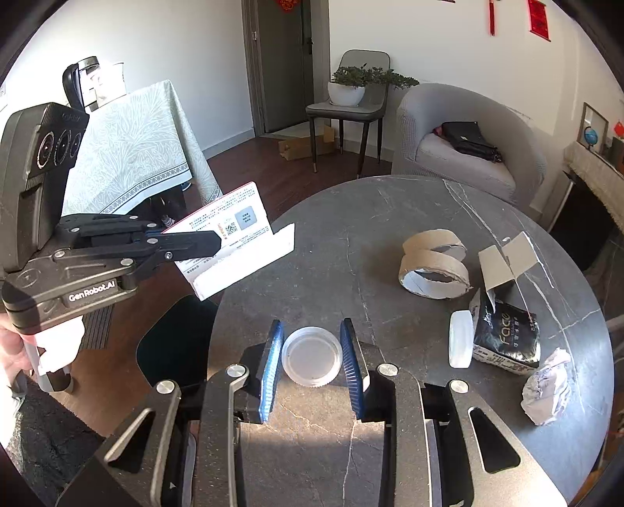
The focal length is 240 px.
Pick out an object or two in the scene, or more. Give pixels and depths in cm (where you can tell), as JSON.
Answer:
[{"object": "round grey table", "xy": [390, 218], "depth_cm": 25.1}, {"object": "clear plastic lid", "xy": [312, 357]}, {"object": "black tissue pack", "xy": [507, 335], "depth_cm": 12.6}, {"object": "crumpled paper ball", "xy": [546, 386]}]

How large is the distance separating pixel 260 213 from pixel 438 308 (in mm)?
157

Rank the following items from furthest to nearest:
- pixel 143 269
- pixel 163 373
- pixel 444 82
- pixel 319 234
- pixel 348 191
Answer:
1. pixel 444 82
2. pixel 163 373
3. pixel 348 191
4. pixel 319 234
5. pixel 143 269

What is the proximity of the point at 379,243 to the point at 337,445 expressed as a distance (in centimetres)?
17.7

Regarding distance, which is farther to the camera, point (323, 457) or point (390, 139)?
point (390, 139)

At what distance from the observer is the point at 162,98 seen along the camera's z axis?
0.379 m

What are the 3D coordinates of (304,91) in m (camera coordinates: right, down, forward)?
(-0.077, -1.919, 2.173)

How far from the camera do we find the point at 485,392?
11.8 cm

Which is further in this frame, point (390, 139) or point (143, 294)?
point (390, 139)

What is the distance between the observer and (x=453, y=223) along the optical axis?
0.809ft

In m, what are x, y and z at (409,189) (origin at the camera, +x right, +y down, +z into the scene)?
(0.133, -0.100, 0.296)

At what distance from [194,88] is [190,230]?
2.012m

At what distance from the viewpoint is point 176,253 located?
130mm

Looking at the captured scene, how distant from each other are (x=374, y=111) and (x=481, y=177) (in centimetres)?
65.6

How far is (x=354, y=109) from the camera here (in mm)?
1084

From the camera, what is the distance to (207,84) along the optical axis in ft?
4.647

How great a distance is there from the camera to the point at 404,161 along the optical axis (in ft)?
3.002

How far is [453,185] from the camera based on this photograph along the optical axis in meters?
0.312
